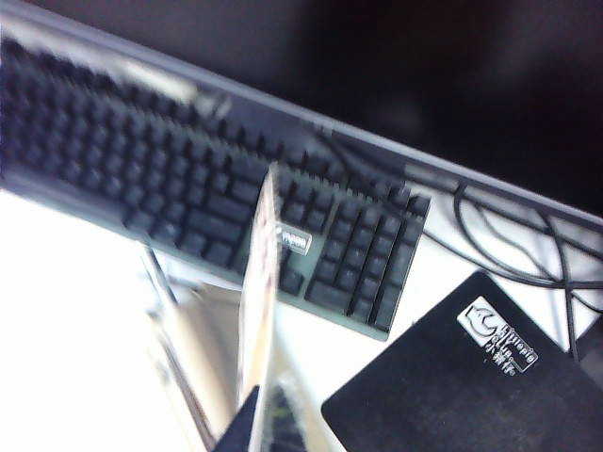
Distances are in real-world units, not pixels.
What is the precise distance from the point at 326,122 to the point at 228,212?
129mm

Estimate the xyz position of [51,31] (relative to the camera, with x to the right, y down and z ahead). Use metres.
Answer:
(-0.186, -0.140, 0.312)

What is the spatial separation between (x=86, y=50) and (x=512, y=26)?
15.58 inches

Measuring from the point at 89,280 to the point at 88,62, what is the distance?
0.210 metres

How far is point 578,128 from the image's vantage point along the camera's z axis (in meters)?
0.235

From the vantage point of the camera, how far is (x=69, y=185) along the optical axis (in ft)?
1.230

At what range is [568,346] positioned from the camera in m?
0.414

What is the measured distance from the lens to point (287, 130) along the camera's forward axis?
415mm

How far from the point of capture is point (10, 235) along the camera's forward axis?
38.8cm

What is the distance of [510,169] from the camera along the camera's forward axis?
0.925 ft

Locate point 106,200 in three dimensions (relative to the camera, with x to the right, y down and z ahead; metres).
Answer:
(-0.174, -0.021, 0.373)

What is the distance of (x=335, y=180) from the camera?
1.277 feet

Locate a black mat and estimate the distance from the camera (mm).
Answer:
(471, 378), 393 mm

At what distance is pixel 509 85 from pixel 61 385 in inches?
15.32

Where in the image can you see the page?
(259, 273)

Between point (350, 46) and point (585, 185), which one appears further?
point (585, 185)

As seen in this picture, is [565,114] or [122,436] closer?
[565,114]

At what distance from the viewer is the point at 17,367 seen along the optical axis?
35.2 cm

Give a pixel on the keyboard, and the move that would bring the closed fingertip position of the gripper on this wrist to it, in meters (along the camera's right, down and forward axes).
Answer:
[189, 198], offset (-0.094, -0.060, 0.281)

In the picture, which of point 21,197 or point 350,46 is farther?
point 21,197
